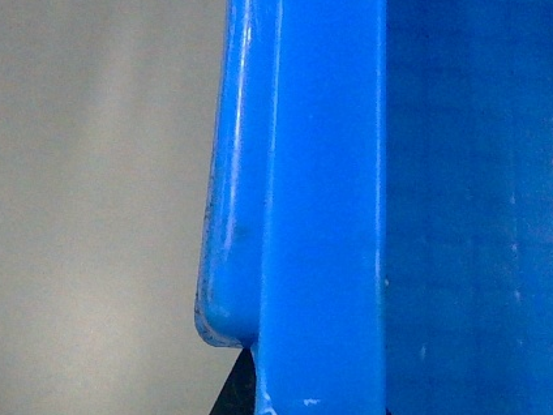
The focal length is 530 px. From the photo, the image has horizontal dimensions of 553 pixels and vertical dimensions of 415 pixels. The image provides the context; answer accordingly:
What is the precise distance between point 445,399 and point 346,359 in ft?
0.573

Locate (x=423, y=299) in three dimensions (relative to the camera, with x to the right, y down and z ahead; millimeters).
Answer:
(63, 40, 231)

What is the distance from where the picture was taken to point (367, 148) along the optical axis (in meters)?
0.069

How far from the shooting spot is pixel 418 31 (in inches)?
10.36

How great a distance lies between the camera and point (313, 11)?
72mm

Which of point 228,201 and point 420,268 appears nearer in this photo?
point 228,201

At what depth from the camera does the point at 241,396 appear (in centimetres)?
7.6

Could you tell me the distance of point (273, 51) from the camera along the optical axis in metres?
0.073

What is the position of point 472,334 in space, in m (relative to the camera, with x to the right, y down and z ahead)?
(0.083, 0.054, 0.224)

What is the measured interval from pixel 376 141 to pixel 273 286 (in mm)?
23

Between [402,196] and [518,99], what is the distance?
0.073m

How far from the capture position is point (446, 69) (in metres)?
0.259

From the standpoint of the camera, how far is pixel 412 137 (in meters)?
0.250

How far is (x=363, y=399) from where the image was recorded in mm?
62

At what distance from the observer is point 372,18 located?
73 mm

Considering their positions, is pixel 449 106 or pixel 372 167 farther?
pixel 449 106

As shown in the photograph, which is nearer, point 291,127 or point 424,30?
point 291,127

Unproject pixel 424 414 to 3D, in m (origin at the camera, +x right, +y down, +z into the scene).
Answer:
(0.061, 0.085, 0.214)

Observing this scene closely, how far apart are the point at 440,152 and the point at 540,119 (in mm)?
50

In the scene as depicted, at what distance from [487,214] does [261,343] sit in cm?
20.0
